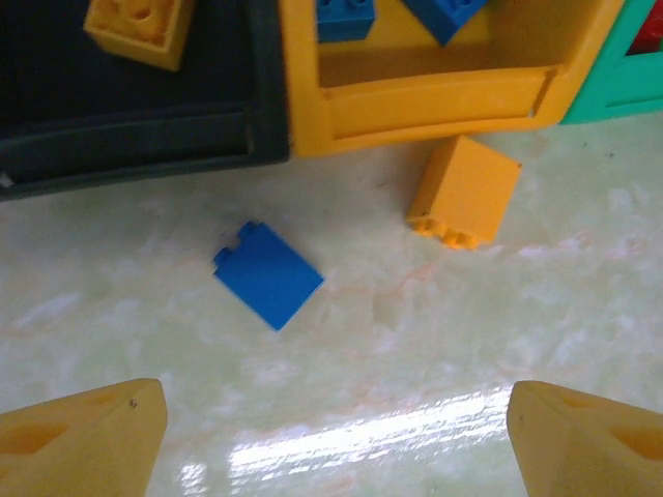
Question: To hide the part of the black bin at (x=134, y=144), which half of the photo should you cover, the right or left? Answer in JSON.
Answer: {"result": "left"}

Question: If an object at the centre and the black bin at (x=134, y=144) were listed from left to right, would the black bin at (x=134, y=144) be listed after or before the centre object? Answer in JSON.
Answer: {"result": "before"}

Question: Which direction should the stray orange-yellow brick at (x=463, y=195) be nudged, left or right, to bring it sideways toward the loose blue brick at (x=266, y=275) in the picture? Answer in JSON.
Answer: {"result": "left"}

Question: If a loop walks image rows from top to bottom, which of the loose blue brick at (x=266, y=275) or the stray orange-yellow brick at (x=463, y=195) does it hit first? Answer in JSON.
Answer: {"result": "the stray orange-yellow brick"}

